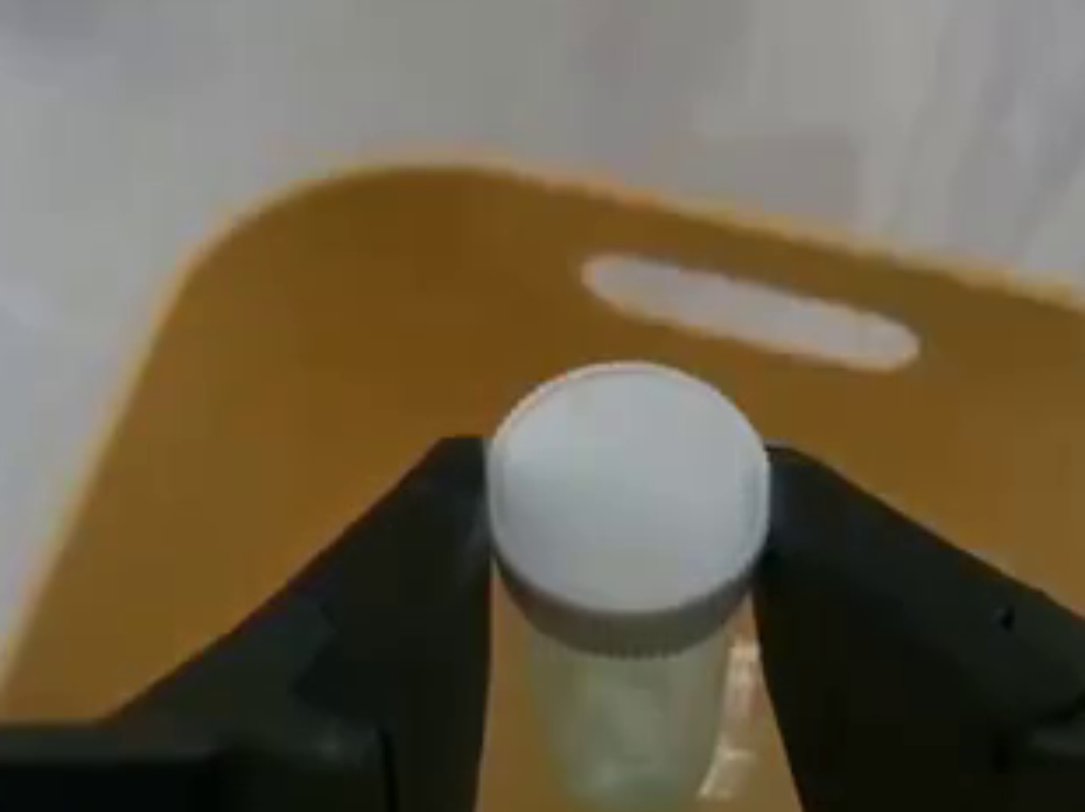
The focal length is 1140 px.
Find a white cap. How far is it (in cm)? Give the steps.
Position in the image: (624, 453)
Endpoints: (628, 365), (628, 652)
Apparent span = 652 - 365 = 287 px
Actual span ≈ 2.5 cm
Distance from the camera = focal length * actual span / apparent span = 1140 * 2.5 / 287 = 9.9 cm
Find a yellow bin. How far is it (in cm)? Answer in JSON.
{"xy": [383, 306], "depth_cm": 16.4}
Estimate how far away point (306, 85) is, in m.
0.257
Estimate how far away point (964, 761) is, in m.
0.065
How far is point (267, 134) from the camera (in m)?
0.252
